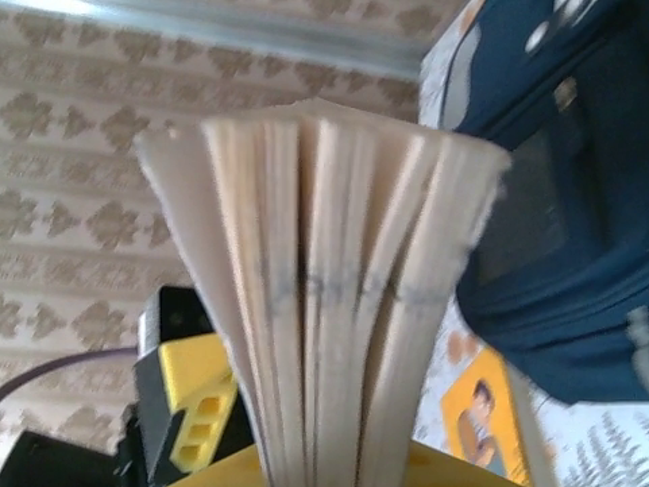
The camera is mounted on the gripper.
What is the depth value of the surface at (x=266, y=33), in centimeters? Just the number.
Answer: 81.0
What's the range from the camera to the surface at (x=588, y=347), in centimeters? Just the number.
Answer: 29.9
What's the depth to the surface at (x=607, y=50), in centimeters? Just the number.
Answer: 26.4
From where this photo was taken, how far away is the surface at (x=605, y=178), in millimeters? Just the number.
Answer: 257
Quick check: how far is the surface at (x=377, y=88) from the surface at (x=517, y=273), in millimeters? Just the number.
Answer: 606
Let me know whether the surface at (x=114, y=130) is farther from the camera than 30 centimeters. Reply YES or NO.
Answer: YES
